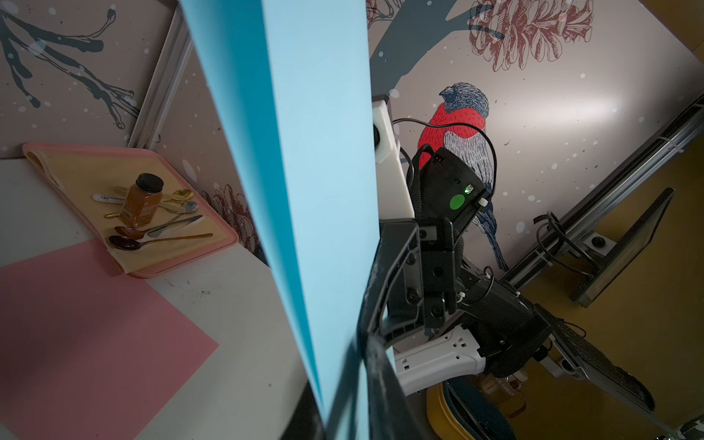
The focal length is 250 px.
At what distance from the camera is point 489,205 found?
62.1cm

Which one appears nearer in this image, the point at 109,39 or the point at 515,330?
the point at 515,330

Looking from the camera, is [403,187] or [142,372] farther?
[142,372]

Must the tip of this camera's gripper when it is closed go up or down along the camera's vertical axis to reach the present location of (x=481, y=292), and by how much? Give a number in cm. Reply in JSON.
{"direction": "down", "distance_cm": 3.6}

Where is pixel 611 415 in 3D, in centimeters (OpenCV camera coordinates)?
(76.9, 55.5, 72.7)

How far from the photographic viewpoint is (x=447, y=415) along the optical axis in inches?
22.85

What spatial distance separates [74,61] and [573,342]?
117.1 cm

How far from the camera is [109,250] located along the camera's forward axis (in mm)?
438

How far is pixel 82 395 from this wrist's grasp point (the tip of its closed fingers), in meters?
0.43

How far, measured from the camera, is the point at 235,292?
22.38 inches

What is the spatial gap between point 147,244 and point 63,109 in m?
0.34

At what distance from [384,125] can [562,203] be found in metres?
0.67

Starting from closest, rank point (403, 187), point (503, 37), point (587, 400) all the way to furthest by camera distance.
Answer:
point (403, 187) < point (503, 37) < point (587, 400)

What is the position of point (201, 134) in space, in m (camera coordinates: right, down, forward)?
(-0.420, -0.213, 0.695)

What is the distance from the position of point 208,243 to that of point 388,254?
2.013 feet

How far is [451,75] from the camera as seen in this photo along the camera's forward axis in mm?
560

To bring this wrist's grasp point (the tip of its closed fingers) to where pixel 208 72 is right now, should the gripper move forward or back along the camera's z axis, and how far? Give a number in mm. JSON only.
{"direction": "back", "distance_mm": 55}

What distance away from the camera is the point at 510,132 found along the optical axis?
0.57m

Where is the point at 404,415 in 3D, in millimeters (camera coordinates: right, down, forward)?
(14, 48, 63)

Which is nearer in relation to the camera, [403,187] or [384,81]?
[403,187]

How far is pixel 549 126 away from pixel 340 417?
70.2 cm

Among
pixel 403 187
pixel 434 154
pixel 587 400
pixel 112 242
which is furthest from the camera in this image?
pixel 587 400

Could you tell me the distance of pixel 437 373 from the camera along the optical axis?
0.34m

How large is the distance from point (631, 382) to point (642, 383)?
15.8 cm

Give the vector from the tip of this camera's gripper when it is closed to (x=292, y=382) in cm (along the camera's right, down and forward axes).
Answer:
(-11.6, 26.5, 40.2)

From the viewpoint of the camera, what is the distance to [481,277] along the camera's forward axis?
11.69 inches

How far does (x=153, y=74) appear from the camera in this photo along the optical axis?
633 millimetres
